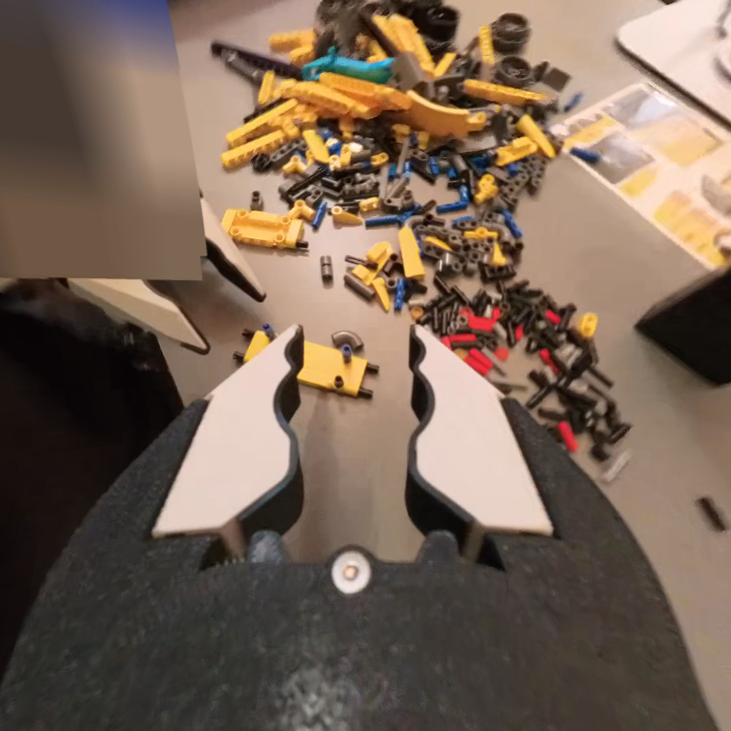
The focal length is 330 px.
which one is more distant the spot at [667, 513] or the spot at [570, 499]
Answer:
The spot at [667, 513]
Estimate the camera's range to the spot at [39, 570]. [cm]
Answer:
~16.1 cm
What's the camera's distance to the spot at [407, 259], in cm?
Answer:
~22.6 cm
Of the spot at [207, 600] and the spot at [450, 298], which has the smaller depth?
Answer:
The spot at [207, 600]
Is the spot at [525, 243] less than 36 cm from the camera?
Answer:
Yes
